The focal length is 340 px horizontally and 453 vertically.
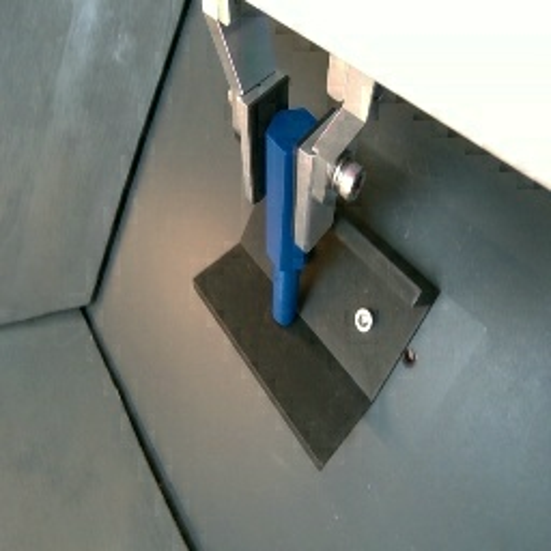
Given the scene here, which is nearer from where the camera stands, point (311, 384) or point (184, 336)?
point (311, 384)

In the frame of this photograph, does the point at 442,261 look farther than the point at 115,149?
No

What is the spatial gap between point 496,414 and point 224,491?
0.611ft

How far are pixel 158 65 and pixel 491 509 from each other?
335mm

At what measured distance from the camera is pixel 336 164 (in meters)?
0.108

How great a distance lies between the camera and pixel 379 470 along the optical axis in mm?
188

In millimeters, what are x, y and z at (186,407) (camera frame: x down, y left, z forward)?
(83, 70, 281)

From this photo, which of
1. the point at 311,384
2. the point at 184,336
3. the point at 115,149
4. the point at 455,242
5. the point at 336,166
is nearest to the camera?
the point at 336,166

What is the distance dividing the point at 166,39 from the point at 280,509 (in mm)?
298

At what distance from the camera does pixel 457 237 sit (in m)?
0.169

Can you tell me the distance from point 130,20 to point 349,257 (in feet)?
0.811

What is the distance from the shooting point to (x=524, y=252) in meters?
0.153

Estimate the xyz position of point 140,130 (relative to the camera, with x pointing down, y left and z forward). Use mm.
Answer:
(-102, 121, 314)

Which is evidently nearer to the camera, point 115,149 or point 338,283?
point 338,283

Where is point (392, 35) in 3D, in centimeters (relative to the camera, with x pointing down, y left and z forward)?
(-3.5, -2.4, 6.4)

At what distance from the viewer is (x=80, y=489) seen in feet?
0.950

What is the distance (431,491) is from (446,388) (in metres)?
0.042

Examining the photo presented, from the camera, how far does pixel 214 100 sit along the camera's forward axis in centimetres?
27.0

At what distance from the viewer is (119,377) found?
34.0 centimetres

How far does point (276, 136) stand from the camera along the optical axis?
13.1cm

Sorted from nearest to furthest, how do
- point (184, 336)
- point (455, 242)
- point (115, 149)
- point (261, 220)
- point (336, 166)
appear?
point (336, 166), point (455, 242), point (261, 220), point (184, 336), point (115, 149)

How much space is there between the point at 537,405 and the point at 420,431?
5.2 cm

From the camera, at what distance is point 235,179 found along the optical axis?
0.255m
